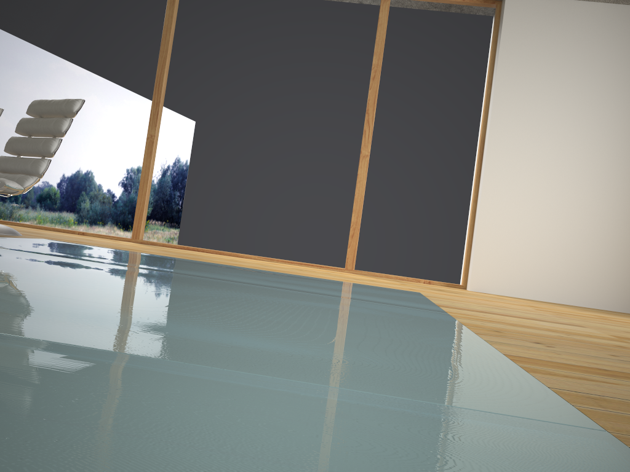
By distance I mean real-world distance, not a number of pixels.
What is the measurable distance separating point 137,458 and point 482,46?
4.73 metres

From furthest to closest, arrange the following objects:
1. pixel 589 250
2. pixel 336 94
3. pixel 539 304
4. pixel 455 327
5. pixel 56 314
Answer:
pixel 336 94 → pixel 589 250 → pixel 539 304 → pixel 455 327 → pixel 56 314

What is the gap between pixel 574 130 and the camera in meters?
4.36

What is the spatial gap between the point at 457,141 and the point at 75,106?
296 cm

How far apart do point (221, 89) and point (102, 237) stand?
5.48ft

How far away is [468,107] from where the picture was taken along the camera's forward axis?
181 inches

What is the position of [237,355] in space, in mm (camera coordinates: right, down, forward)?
(-134, 233, 936)

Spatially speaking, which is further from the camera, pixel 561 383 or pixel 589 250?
pixel 589 250

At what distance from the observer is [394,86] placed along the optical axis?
4659mm

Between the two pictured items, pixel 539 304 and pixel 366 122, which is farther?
pixel 366 122

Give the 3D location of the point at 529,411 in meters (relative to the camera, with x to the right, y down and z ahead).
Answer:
(0.33, 0.29, 0.83)

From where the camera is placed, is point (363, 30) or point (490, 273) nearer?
point (490, 273)

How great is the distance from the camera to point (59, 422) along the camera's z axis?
0.54 metres

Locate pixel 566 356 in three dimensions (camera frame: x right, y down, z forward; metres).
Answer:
(0.67, 0.37, 1.46)

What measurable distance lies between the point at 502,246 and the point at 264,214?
6.50ft

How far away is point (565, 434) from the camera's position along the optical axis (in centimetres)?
73

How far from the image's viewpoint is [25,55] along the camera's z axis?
195 inches

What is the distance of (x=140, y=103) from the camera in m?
4.85

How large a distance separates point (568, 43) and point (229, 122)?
287cm

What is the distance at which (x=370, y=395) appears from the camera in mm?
795

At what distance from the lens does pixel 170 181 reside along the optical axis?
4.78m

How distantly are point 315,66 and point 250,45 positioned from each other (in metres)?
0.61

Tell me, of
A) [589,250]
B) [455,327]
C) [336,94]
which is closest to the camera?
[455,327]
